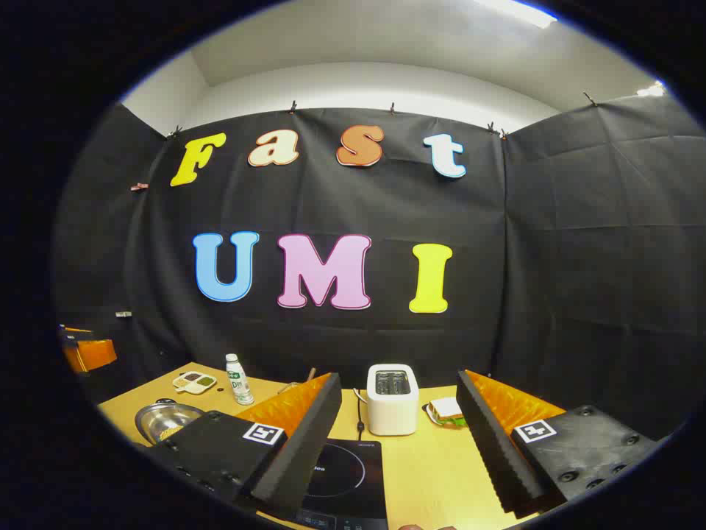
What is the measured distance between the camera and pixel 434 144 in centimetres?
104.7

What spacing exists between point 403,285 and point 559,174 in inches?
37.62

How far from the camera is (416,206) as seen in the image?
100.4cm

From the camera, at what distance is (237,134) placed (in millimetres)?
953

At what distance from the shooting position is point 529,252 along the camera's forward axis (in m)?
0.857

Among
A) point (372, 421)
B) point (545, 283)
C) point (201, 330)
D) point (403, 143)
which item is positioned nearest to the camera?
point (372, 421)

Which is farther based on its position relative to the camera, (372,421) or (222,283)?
(222,283)

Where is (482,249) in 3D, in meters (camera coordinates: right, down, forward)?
(0.601, -0.089, 0.992)

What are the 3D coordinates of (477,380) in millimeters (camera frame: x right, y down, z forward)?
(71, 79, 111)

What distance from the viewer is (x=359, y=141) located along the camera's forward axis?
1.022m

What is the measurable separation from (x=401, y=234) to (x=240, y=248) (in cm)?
70.2

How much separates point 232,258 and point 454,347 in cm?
108.0

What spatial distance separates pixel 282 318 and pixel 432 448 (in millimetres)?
799

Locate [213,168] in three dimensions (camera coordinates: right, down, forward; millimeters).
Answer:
(-715, -528, 930)

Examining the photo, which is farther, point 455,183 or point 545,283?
point 455,183

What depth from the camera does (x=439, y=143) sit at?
3.449 ft

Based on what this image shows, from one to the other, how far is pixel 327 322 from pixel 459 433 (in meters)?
0.689

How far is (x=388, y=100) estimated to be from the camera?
1.094 meters

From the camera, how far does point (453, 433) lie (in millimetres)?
431

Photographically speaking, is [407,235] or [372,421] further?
[407,235]

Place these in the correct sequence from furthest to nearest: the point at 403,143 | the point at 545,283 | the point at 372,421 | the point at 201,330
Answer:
1. the point at 403,143
2. the point at 201,330
3. the point at 545,283
4. the point at 372,421

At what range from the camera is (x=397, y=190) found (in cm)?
101.1

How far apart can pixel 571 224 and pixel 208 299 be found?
5.267 feet
